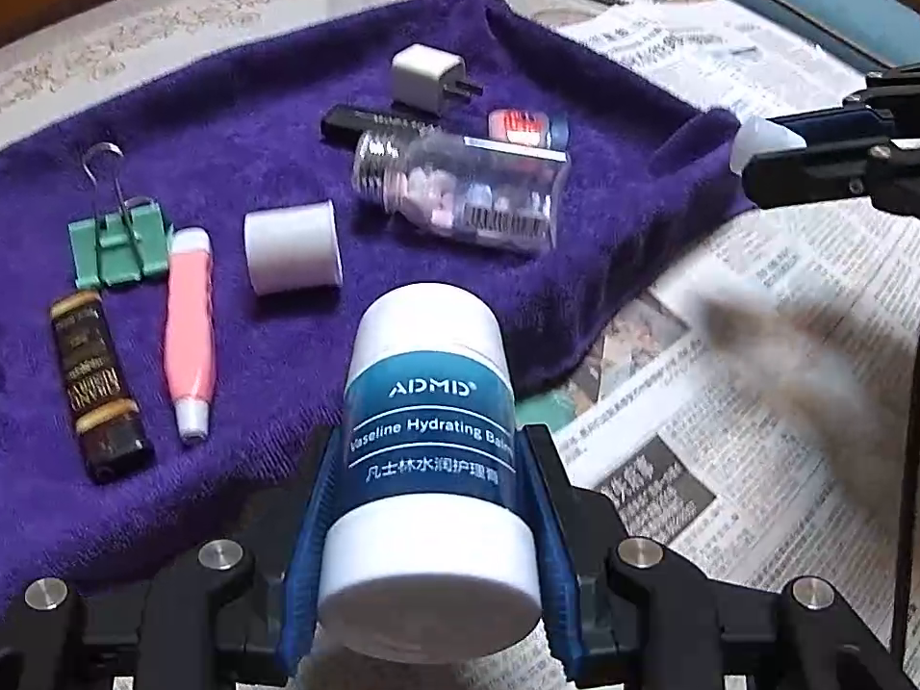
how far the slim pink plastic tube at column 187, row 334 from the purple towel at column 219, row 138
(Unit: inches) Reply in plain English.
Answer:
Close to 5.2 inches.
What gripper opening do I need for the white-and-teal cylindrical balm bottle at column 427, row 573, in inches? Reply in plain English.
Answer:
I'd estimate 1.2 inches.
the white-and-teal cylindrical balm bottle at column 427, row 573 or the purple towel nearer to camera
Reply in plain English.
Answer:
The white-and-teal cylindrical balm bottle is in front.
